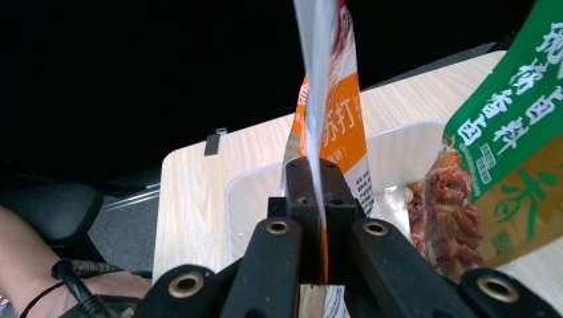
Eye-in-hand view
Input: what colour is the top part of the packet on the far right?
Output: It's green.
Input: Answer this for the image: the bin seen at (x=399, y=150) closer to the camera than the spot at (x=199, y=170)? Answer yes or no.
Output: yes
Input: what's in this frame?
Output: A gripper is holding a printed food packet over a plastic container on a table, with another packet at the right and part of someone's arm at the lower left.
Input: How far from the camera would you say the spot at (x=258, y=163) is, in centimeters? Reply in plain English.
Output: 42.7 cm from the camera.
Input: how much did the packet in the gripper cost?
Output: Can't tell the price of that packet from the photo.
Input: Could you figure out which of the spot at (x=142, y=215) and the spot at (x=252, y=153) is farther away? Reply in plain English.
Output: It would be the spot at (x=142, y=215).
